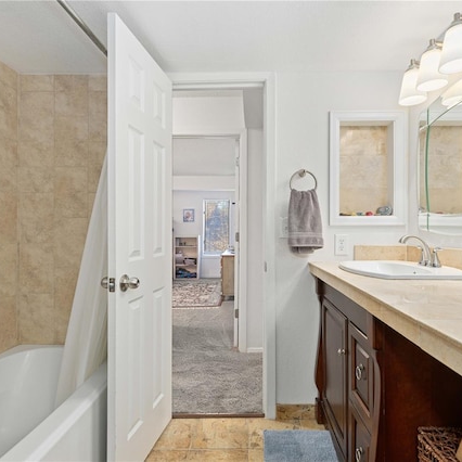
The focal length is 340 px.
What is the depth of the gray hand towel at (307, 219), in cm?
194.6
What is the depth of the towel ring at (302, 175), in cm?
203.1
